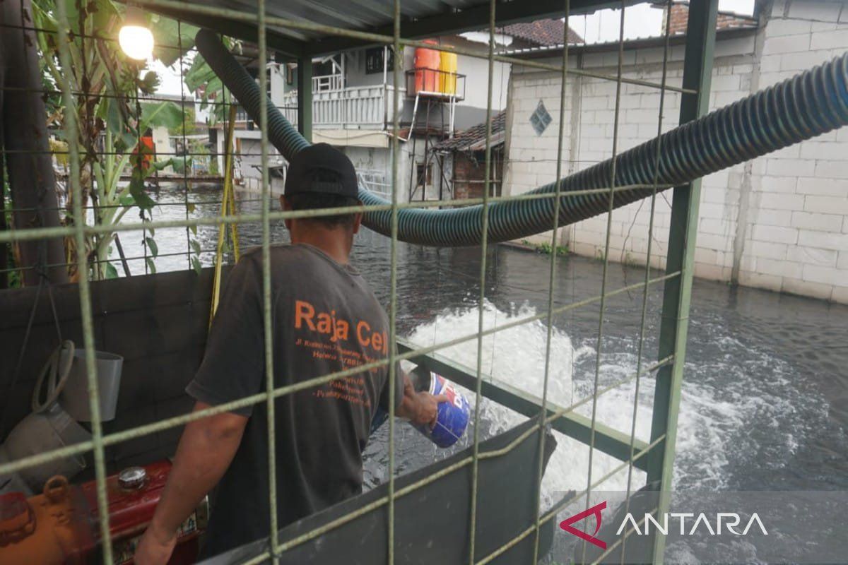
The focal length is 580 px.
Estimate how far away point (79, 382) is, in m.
2.633
